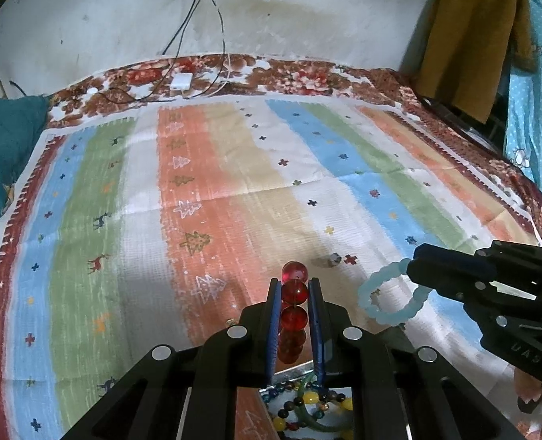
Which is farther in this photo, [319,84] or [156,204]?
[319,84]

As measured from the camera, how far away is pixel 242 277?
11.28 inches

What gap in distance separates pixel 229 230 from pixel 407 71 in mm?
1472

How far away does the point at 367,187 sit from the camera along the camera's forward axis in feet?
1.460

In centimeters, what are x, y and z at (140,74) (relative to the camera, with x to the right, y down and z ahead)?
(-50.1, -54.2, 70.6)

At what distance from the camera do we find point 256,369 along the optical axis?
66mm

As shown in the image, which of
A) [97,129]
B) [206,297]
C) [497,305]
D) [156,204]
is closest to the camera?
[497,305]

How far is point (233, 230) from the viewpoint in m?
0.334

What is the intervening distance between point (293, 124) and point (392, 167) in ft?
0.890

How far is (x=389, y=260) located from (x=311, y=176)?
0.208 meters

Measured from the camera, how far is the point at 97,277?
0.820 ft

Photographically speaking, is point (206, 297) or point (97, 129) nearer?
point (206, 297)

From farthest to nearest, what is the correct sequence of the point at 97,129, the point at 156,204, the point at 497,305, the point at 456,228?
the point at 97,129
the point at 456,228
the point at 156,204
the point at 497,305

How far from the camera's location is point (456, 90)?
809mm

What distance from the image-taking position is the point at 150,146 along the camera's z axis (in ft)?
1.510

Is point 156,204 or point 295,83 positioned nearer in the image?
point 156,204

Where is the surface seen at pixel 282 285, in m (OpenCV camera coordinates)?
(0.006, 0.034, 0.125)

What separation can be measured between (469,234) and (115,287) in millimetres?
631

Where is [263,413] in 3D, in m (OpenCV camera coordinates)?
(-0.012, 0.182, 0.178)

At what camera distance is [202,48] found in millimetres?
786

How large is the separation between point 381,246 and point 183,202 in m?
0.310

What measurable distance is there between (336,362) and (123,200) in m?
0.390

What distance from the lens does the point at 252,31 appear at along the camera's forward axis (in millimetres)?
792
